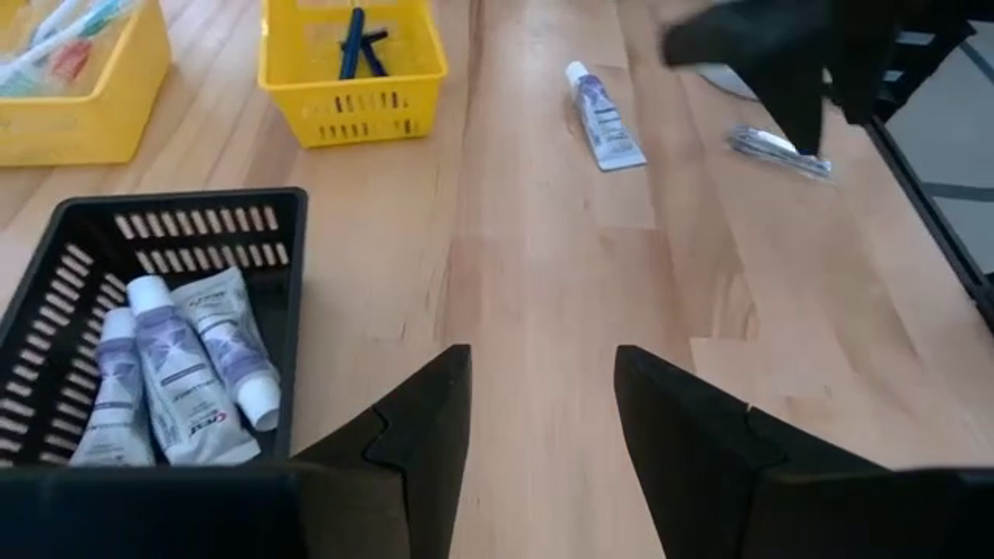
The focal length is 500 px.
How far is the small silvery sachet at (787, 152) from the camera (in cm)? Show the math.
Real size: about 8.0 cm
Endpoints: (728, 133), (832, 167)
Size in the image = sqrt((832 - 728)^2 + (167 - 133)^2) = 109 px
Distance = focal length * real size / size in the image = 500 * 8.0 / 109 = 36.7 cm
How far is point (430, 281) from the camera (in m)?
0.291
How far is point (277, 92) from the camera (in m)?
0.298
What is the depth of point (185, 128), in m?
0.348
